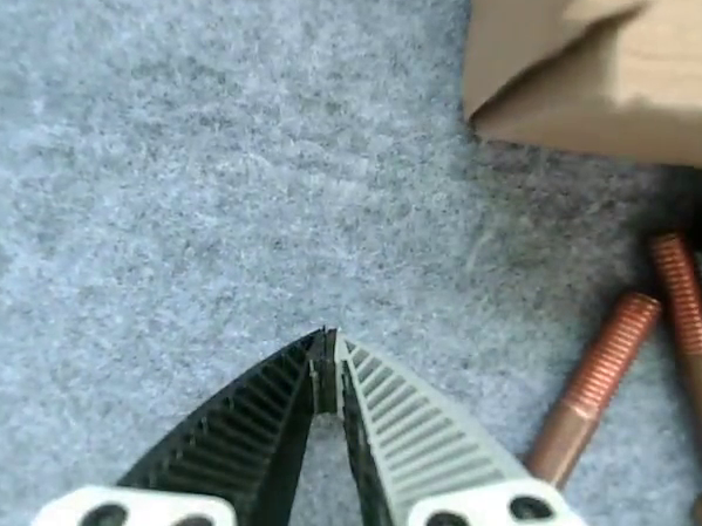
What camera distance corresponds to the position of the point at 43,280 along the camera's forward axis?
0.114 metres

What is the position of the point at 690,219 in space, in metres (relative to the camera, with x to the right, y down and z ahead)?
(0.072, -0.009, 0.113)

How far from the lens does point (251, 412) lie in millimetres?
94

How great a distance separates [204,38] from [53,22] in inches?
1.21

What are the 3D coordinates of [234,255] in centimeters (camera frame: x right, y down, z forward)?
(-2.5, -0.2, 11.4)

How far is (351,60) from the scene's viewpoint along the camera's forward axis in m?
0.108

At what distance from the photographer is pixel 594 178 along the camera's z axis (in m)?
0.112

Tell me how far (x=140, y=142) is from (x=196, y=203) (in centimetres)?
1.7

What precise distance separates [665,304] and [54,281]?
0.130 meters

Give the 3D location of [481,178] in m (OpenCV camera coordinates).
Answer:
(0.027, -0.018, 0.112)

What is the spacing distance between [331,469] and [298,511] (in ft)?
0.042

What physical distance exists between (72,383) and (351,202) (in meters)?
0.073

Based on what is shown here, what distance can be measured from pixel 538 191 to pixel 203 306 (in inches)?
2.98

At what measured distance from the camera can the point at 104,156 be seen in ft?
0.363

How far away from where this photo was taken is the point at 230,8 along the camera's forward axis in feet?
0.350

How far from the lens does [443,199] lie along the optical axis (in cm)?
11.2

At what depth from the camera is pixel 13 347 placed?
116 millimetres

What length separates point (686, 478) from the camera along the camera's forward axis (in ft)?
0.400
